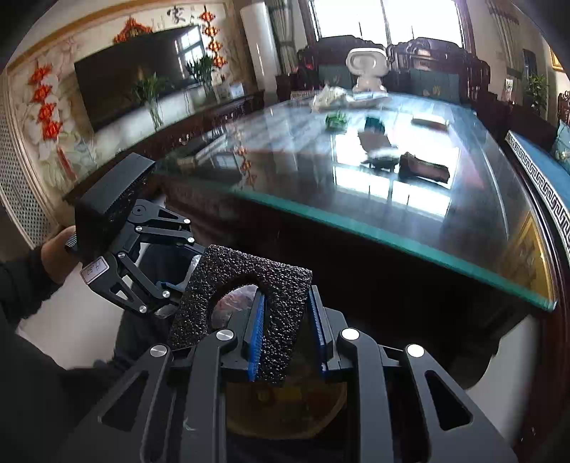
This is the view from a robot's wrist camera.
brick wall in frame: false
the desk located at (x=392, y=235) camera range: 208 mm
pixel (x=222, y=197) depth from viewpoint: 356 mm
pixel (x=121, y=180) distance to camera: 136 mm
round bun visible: false
